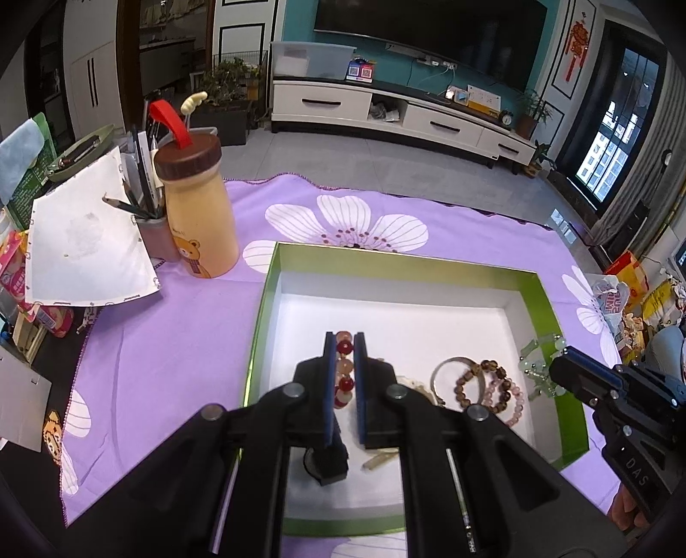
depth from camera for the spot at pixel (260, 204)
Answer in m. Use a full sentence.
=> The spot at pixel (260, 204) appears at a camera distance of 0.347 metres.
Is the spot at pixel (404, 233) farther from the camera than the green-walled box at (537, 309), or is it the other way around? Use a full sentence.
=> Comparing how far the spot at pixel (404, 233) and the green-walled box at (537, 309) are from the camera, the farther is the spot at pixel (404, 233).
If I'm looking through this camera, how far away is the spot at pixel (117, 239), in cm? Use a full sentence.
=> The distance between the lens and the spot at pixel (117, 239) is 20.1 centimetres.
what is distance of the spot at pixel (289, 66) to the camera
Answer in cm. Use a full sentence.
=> Looking through the camera, the spot at pixel (289, 66) is about 118.7 centimetres away.
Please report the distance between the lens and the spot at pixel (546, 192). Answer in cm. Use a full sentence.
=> The spot at pixel (546, 192) is at a depth of 187.7 centimetres.
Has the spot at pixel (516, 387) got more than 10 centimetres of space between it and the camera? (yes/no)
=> Yes
